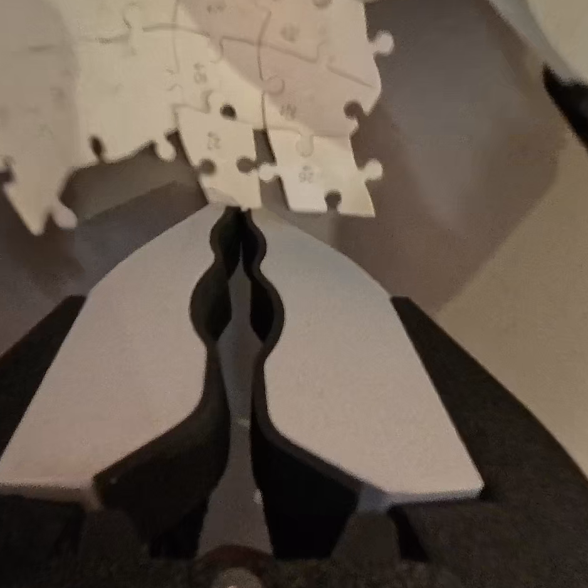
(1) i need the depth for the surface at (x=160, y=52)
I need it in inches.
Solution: 5.2in
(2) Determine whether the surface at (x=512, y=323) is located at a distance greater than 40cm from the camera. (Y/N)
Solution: N
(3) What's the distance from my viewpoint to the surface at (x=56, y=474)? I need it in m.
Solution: 0.064m
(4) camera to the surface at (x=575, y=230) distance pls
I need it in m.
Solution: 0.216m
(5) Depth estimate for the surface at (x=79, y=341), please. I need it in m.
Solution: 0.081m
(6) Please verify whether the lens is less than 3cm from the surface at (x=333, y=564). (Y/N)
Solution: N
